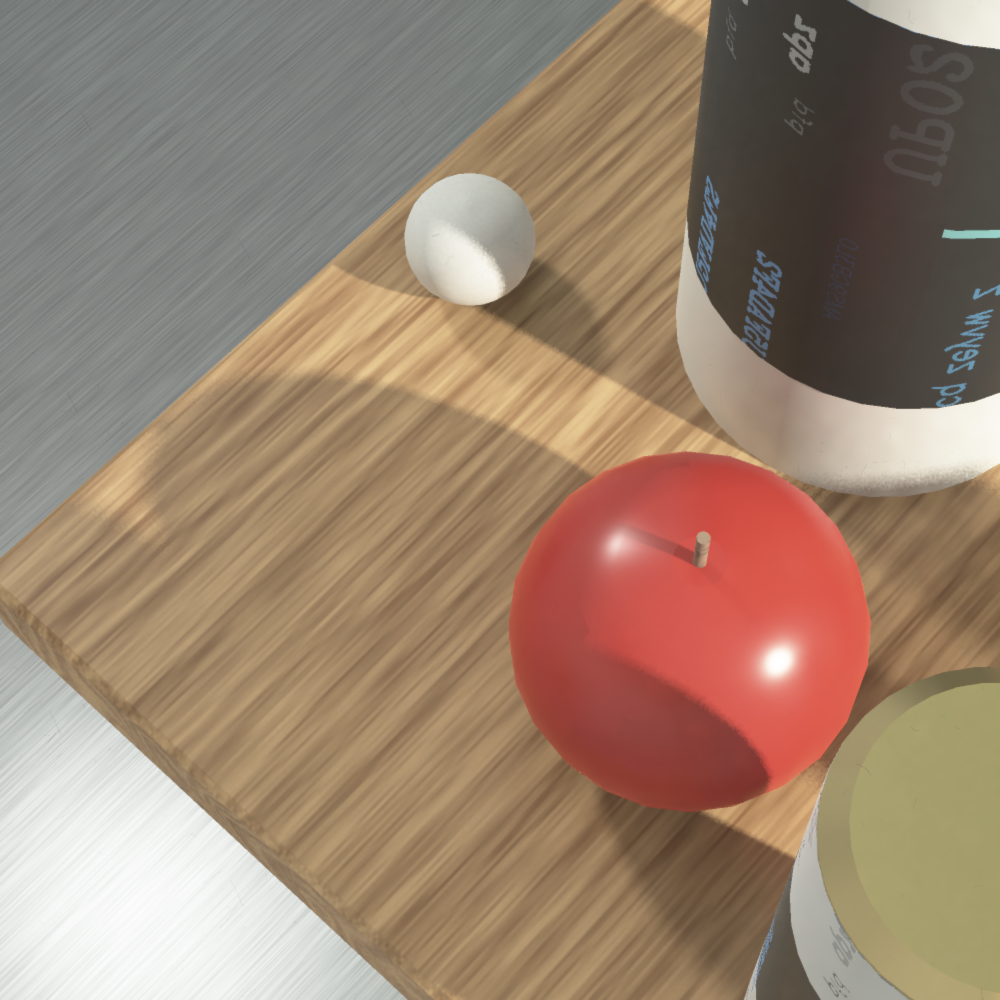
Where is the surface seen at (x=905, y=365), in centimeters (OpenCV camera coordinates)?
(7.8, -2.6, 42.4)

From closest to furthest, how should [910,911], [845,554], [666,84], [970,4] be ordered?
1. [910,911]
2. [970,4]
3. [845,554]
4. [666,84]

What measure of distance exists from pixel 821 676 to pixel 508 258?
0.128 metres

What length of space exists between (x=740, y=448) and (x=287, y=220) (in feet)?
3.857

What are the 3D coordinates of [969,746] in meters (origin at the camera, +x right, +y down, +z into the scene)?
(0.066, 0.035, 0.309)

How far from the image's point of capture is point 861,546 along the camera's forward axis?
47.0cm

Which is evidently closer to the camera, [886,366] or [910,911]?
[910,911]

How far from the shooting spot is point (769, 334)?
17.14 inches

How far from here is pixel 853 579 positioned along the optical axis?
41.4 cm

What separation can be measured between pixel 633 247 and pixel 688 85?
1.89 inches

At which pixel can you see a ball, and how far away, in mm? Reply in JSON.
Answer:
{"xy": [470, 239], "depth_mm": 474}

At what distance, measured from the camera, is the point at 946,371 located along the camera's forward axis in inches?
16.77

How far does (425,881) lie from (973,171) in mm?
177

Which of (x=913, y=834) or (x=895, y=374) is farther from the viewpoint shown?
(x=895, y=374)

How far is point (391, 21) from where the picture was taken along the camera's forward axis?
170.1cm

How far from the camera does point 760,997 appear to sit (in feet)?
1.255

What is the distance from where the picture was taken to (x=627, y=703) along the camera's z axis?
398 millimetres

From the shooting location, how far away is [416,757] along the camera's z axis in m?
0.450
